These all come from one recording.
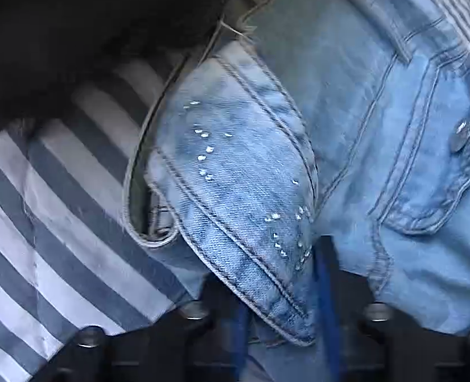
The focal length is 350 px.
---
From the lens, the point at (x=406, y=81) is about 0.19 m away.
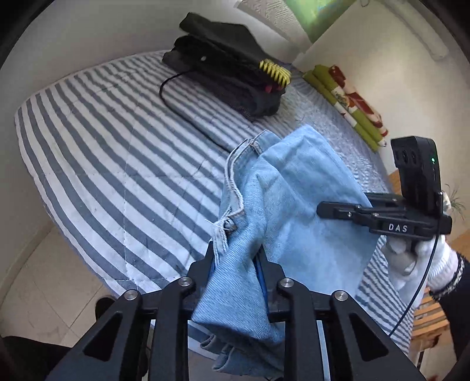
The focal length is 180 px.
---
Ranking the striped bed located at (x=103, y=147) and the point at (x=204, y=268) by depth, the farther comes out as the striped bed located at (x=103, y=147).
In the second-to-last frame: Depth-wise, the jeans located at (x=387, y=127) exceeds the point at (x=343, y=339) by 0.11 m.
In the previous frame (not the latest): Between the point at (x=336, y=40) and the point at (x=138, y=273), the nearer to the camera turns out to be the point at (x=138, y=273).
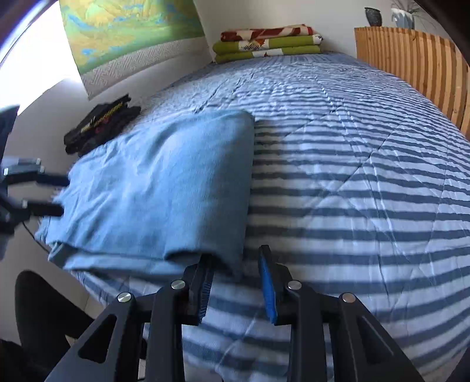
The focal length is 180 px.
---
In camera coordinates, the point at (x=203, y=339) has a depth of 0.09 m.
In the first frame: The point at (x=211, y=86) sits 0.10 m from the camera.
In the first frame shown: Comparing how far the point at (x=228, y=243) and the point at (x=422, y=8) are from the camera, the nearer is the point at (x=228, y=243).
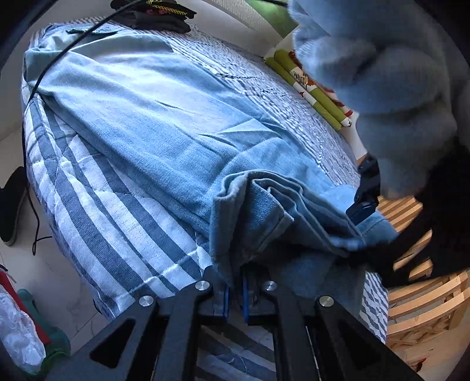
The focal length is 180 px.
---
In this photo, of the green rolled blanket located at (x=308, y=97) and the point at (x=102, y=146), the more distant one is the green rolled blanket located at (x=308, y=97).
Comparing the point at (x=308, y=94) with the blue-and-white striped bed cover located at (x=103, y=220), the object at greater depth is the point at (x=308, y=94).
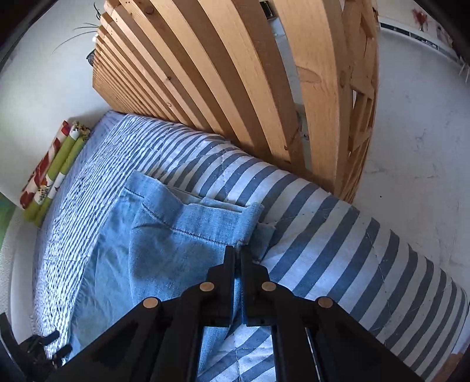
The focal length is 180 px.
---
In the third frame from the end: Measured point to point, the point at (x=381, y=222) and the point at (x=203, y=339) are 0.15 m apart.
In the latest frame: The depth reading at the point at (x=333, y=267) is 0.09 m.
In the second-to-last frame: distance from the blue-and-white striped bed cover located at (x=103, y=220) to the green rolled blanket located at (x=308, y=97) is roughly 1.50 m
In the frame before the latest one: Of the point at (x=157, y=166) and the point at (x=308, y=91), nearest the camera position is the point at (x=157, y=166).
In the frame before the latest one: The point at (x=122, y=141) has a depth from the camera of 0.10 m.
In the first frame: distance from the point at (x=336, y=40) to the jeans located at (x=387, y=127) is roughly 0.06 m
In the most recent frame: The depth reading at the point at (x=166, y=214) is 0.15 m.
